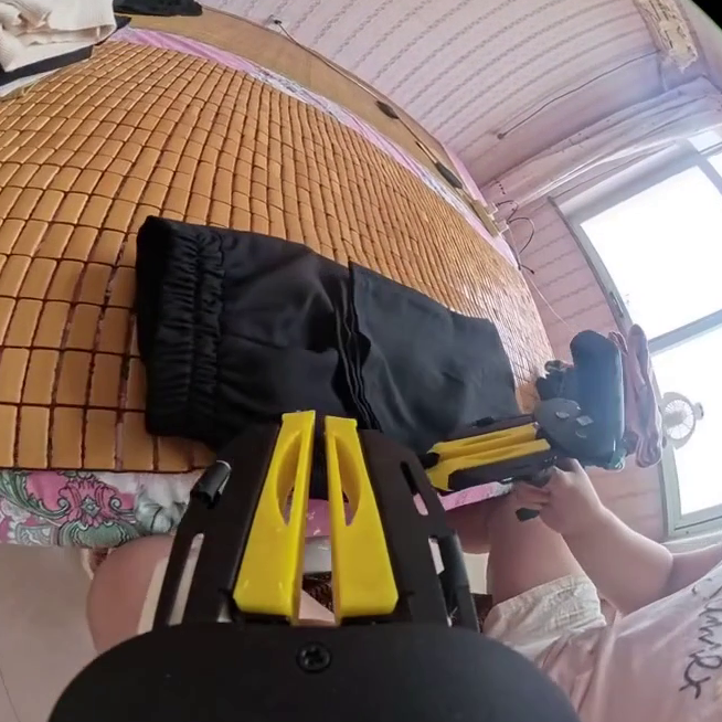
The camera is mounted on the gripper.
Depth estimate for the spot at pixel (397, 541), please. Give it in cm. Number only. 6.8
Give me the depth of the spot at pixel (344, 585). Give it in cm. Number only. 5.6
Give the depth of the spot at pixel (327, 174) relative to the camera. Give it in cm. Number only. 50.7
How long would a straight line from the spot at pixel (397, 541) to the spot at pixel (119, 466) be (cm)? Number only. 18.4
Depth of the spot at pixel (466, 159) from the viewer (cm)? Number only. 185.9
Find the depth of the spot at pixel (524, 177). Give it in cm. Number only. 177.3
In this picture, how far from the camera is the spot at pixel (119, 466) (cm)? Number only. 15.1
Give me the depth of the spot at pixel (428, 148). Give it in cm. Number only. 126.6
